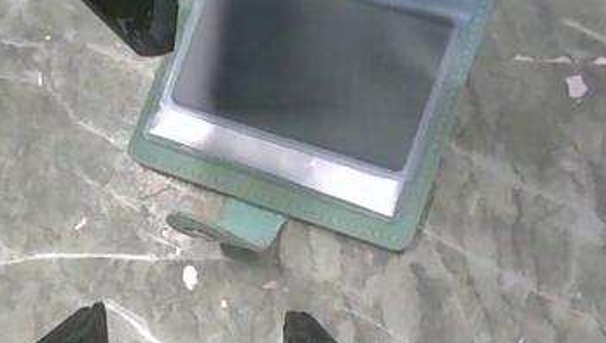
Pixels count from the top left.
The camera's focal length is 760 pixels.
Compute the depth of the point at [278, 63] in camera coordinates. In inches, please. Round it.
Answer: 10 inches
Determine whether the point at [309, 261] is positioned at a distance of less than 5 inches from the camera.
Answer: nope
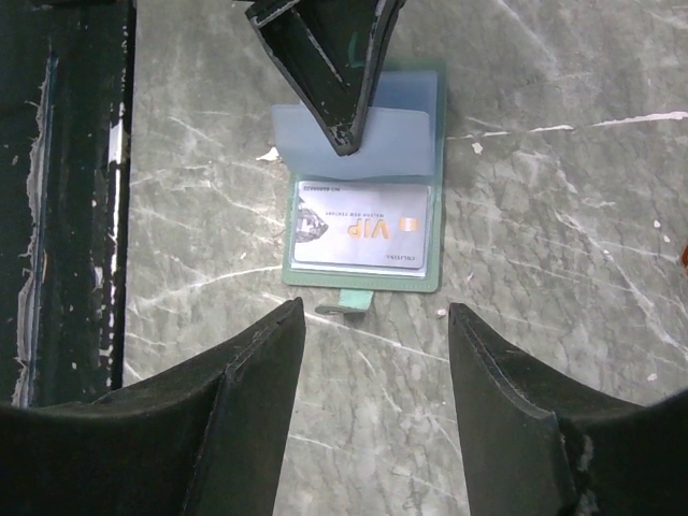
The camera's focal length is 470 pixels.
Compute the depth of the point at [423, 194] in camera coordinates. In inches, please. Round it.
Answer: 12 inches
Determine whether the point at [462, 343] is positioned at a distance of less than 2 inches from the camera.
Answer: nope
